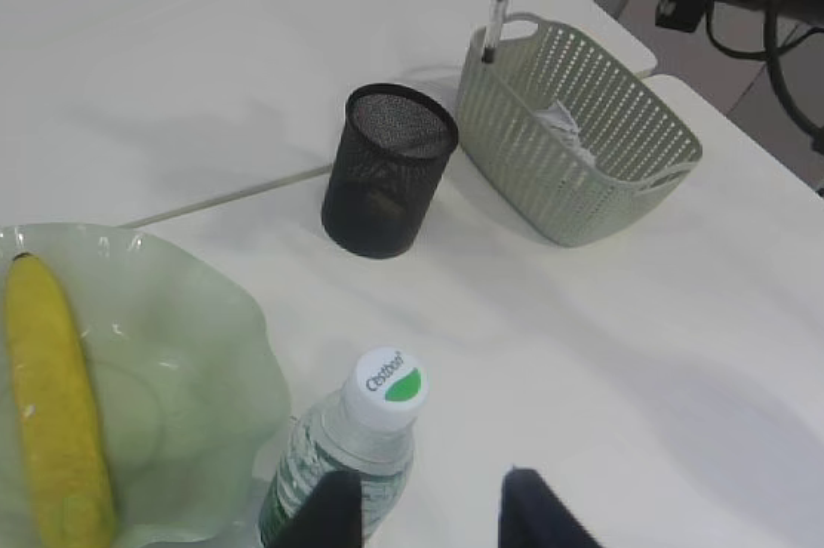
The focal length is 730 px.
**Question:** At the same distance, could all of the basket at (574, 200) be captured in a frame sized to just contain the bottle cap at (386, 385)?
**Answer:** no

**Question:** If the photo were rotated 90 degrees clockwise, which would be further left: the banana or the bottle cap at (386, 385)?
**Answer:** the banana

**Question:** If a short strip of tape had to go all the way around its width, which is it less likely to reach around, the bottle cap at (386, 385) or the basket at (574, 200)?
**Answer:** the basket

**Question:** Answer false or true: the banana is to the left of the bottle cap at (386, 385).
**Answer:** true

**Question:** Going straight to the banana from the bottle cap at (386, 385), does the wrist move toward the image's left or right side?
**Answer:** left

